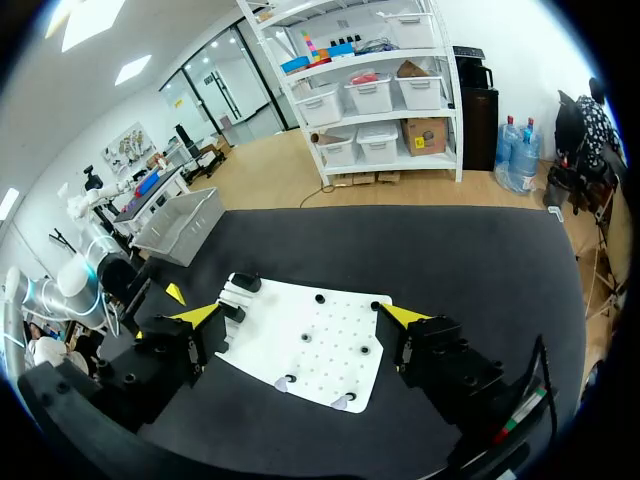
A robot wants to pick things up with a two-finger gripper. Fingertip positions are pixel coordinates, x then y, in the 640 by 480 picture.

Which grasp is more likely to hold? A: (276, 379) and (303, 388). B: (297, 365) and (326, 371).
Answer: A

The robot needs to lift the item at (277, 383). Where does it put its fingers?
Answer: [[285, 361], [291, 405]]

